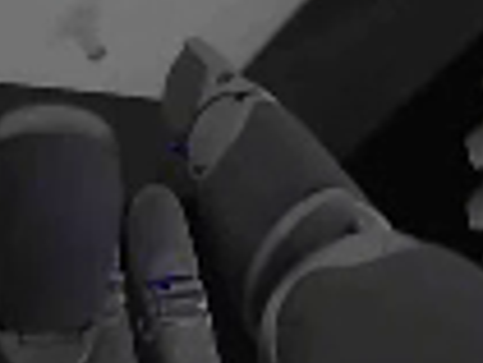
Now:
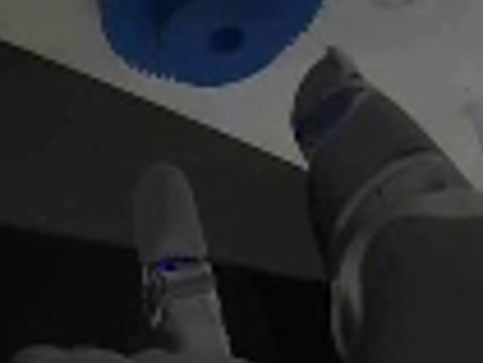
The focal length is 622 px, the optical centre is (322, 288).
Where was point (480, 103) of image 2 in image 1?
out of view
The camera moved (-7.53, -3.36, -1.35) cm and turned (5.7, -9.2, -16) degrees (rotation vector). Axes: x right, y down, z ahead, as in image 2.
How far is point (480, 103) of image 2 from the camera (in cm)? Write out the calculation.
Same point in image 1: out of view, so can't triangulate
Estimated depth ≈ 27.2 cm
